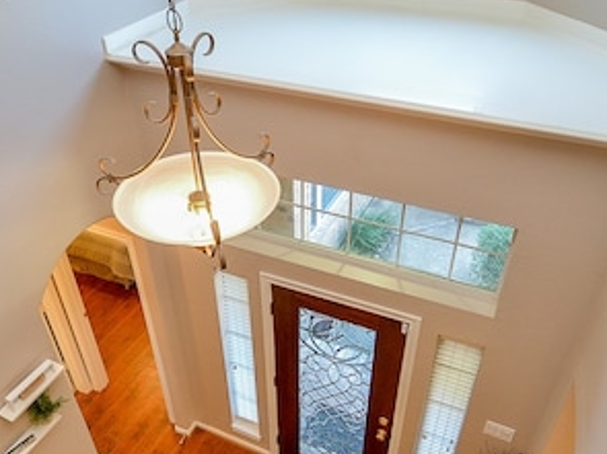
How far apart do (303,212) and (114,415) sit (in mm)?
2978

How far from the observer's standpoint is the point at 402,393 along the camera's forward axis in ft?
12.3

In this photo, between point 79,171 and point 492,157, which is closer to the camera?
point 492,157

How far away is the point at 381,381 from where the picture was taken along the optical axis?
150 inches

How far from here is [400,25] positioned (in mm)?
3495

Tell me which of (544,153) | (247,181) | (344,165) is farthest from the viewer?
(344,165)

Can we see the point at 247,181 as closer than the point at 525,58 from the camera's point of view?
Yes

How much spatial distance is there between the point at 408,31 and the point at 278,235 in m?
1.41

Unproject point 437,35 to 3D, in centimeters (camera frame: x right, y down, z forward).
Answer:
(74, -104, 335)

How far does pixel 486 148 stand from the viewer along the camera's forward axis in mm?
2701

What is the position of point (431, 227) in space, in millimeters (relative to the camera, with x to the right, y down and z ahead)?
(707, 17, 3228)

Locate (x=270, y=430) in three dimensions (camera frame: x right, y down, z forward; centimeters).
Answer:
(-28, 171, 460)

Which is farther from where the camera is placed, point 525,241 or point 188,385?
point 188,385

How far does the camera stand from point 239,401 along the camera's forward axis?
15.4 feet

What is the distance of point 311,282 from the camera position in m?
3.63

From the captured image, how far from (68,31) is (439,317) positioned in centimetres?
250

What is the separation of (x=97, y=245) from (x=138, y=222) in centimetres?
508

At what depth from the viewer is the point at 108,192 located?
3474 millimetres

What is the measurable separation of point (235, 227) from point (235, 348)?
2.77 metres

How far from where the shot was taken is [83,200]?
331cm

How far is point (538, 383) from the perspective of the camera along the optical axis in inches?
127

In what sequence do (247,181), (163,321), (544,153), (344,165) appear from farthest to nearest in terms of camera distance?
(163,321) → (344,165) → (544,153) → (247,181)

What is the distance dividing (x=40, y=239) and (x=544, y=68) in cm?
272
